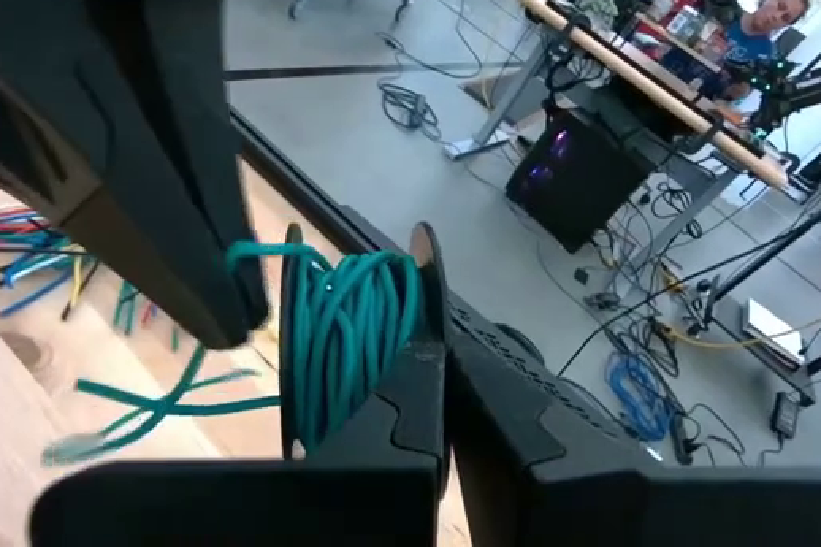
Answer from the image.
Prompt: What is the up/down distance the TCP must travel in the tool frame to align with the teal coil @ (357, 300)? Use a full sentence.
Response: In the gripper frame, the teal coil @ (357, 300)'s up/down displacement from the approach line is 0.4 inches up.

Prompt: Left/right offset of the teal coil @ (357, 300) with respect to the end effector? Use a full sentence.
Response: With respect to the gripper tips, the lateral displacement of the teal coil @ (357, 300) is 0.7 inches to the left.

